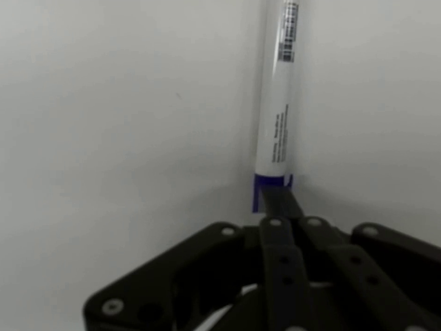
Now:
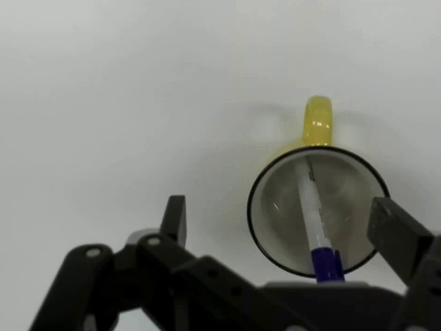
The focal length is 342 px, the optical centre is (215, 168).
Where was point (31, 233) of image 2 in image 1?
out of view
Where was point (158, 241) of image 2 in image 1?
on the gripper
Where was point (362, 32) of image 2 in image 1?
out of view
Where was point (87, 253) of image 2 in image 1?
on the gripper
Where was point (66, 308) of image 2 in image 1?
on the gripper
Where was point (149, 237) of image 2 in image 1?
on the gripper
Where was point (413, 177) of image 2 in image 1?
out of view
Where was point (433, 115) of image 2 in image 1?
out of view
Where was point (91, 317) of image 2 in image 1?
on the gripper
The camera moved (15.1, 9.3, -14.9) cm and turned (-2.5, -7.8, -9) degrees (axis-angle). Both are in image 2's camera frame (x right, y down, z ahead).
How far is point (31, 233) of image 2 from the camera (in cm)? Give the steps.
Same point in image 1: out of view, so can't triangulate
Depth ≈ 39.5 cm
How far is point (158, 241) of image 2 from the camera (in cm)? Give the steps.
Same point in image 1: it moves with the camera, so can't triangulate
Depth ≈ 11.5 cm
